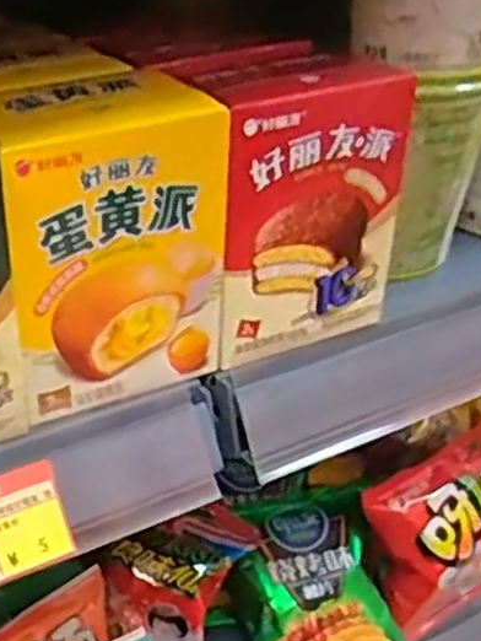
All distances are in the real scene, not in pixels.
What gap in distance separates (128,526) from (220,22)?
344 millimetres

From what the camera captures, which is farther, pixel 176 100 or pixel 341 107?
pixel 341 107

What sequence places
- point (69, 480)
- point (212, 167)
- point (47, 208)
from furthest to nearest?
point (69, 480) → point (212, 167) → point (47, 208)

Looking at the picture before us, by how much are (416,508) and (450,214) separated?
196 mm

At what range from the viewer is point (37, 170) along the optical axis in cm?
28.2

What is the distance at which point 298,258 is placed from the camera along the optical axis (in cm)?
36.6

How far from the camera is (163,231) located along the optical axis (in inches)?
12.64

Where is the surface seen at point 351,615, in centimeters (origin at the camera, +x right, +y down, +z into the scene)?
(6.8, 18.0, 52.7)

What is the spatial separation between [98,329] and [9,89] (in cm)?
9.3

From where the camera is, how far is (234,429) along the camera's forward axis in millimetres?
366

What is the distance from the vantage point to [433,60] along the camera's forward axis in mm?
393

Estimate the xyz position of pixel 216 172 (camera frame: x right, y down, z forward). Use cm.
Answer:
(-1.0, -5.2, 32.4)

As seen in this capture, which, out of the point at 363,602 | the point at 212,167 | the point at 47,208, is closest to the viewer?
the point at 47,208

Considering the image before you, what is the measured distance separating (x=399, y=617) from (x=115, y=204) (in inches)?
15.09

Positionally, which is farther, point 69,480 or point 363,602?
point 363,602

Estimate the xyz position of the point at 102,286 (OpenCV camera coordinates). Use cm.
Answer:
(-5.0, -1.2, 31.6)

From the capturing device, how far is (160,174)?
0.312 m

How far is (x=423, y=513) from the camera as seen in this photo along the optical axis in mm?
540

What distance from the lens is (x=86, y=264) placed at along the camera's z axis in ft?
1.009

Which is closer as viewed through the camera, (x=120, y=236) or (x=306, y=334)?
(x=120, y=236)

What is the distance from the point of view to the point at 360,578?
53.0cm

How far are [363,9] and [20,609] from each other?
1.116ft

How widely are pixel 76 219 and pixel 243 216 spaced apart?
0.230ft
